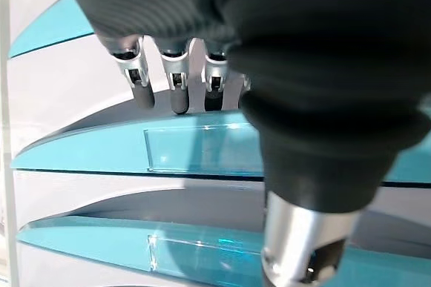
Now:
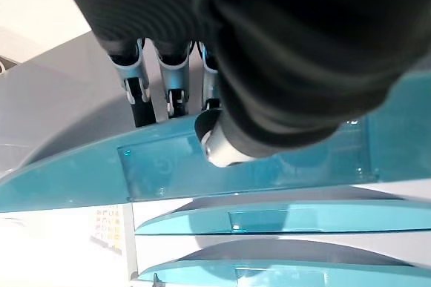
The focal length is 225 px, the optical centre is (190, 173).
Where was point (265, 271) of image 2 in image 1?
out of view
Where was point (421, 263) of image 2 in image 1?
out of view
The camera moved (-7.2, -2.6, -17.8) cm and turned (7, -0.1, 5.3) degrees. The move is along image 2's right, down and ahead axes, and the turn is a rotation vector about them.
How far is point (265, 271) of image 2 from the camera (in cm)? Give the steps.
Match in image 1: out of view, so can't triangulate
Depth by eye ≈ 26.1 cm
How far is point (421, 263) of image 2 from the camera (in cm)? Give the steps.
Match in image 1: out of view, so can't triangulate
Depth by eye ≈ 21.2 cm
